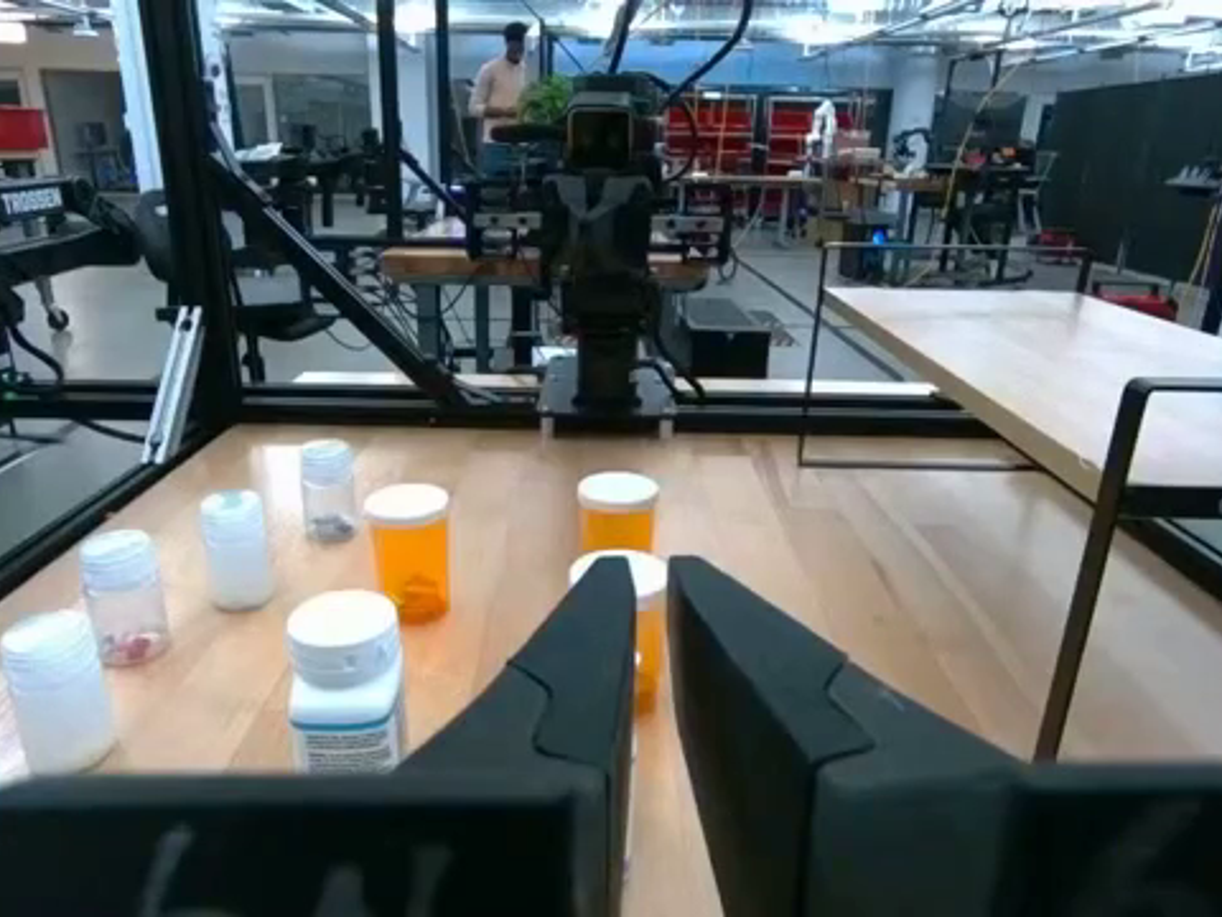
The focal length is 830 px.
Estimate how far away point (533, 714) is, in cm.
6.6
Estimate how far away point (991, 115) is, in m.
4.000
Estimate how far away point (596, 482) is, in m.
0.477
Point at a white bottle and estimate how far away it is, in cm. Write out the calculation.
Location: (347, 704)
Edges: (294, 682), (400, 682)
Apparent size = 400 - 294 = 106 px
Actual size ≈ 3.7 cm
Depth = focal length × actual size / apparent size = 830 × 3.7 / 106 = 29.0 cm
